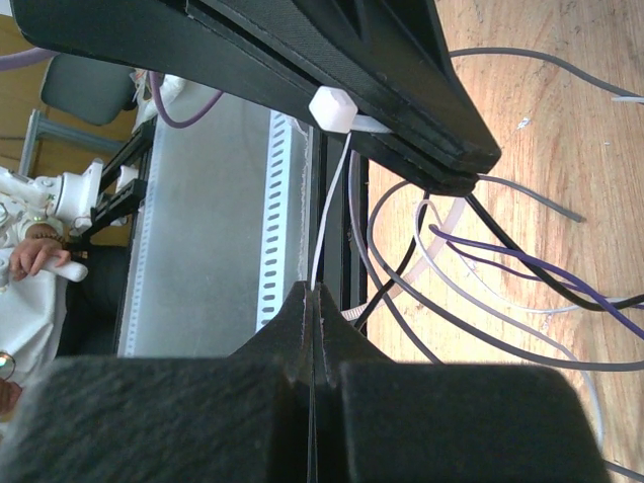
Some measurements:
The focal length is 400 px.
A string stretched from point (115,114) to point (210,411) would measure 1.831 meters.
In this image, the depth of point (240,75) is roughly 0.099 meters.
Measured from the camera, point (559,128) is 0.206 meters away.
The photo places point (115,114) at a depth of 1.586 meters.
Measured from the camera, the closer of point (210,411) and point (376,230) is point (210,411).
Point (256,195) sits 0.418 meters from the camera.
